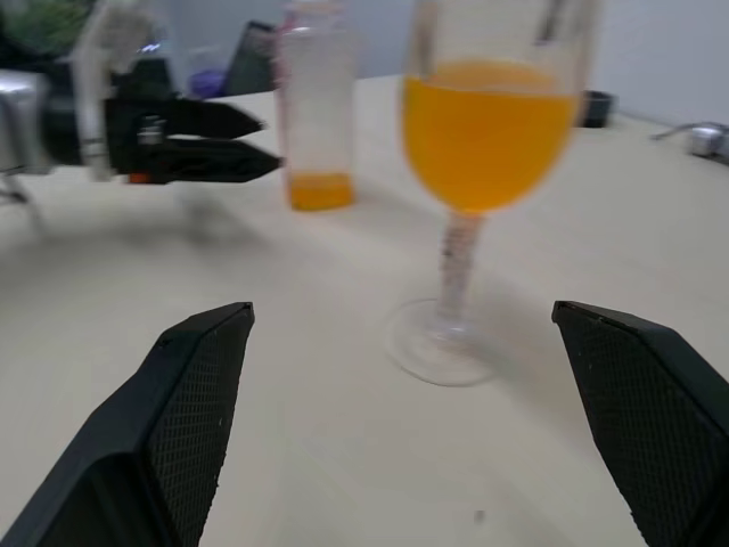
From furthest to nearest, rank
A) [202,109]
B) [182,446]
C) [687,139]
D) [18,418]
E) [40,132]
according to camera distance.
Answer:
1. [687,139]
2. [202,109]
3. [40,132]
4. [18,418]
5. [182,446]

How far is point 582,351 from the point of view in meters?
0.092

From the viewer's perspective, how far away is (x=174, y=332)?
3.04 inches

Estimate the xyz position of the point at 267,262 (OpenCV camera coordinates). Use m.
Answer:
(-0.062, -0.007, 0.303)

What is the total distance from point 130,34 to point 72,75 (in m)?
0.046

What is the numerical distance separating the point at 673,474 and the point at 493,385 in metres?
0.156

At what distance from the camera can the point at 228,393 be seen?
85mm

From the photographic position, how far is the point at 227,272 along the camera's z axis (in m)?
0.293

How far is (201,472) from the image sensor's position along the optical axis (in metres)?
0.072

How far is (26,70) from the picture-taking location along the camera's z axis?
260 mm

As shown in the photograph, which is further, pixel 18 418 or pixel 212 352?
pixel 18 418

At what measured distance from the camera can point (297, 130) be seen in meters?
0.340

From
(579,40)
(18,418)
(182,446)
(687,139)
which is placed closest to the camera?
(182,446)

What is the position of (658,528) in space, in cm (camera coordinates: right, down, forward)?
(4.5, 3.9, 6.7)

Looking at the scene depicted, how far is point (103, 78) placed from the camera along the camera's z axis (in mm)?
250

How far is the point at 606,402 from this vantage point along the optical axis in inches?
3.24

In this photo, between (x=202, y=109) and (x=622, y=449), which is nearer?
(x=622, y=449)

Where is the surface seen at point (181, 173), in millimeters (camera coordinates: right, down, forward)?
(-114, -64, 289)

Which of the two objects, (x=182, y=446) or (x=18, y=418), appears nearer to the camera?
(x=182, y=446)

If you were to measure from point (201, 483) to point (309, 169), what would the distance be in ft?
1.016

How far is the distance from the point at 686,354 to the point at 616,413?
16 mm

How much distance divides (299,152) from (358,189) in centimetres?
7.8

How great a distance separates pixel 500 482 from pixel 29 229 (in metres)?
0.360
